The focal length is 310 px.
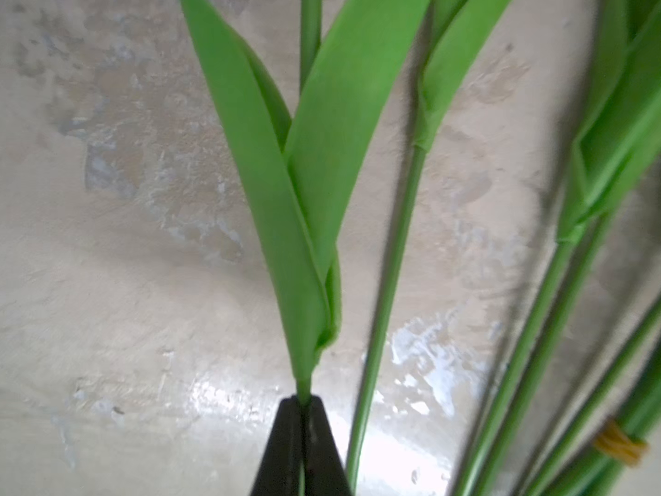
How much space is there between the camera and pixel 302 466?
7.1 cm

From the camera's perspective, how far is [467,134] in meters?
0.135

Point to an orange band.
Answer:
(621, 445)

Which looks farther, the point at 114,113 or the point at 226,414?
the point at 226,414

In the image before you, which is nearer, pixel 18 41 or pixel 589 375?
pixel 18 41

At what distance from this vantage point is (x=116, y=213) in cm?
12.1

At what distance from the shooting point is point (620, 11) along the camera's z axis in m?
0.125

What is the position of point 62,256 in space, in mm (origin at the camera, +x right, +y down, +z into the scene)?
(-113, 3, 120)

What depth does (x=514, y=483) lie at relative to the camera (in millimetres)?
157

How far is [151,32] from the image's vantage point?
0.114m

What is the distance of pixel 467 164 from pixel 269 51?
0.302ft

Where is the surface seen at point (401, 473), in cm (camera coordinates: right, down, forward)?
(3.2, 9.6, 15.0)

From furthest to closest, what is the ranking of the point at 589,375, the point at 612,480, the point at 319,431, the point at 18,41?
1. the point at 589,375
2. the point at 612,480
3. the point at 18,41
4. the point at 319,431

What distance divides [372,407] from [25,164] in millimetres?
176

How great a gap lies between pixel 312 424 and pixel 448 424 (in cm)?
9.5

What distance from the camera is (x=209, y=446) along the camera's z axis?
137mm

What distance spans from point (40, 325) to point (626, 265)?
0.836ft

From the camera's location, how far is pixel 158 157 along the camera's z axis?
0.120 metres
